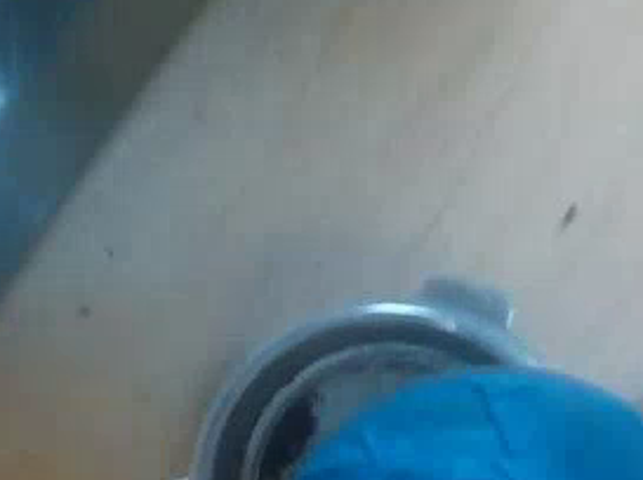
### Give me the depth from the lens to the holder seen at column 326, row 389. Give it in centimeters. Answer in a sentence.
The holder seen at column 326, row 389 has a depth from the camera of 22.3 cm.

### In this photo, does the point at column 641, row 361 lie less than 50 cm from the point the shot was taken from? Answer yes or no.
Yes.

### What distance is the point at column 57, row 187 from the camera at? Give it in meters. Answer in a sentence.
In this image, the depth of the point at column 57, row 187 is roughly 0.242 m.

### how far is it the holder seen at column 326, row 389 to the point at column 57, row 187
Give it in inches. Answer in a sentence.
The distance from the holder seen at column 326, row 389 to the point at column 57, row 187 is 2.3 in.

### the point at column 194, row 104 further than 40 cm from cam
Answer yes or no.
No.

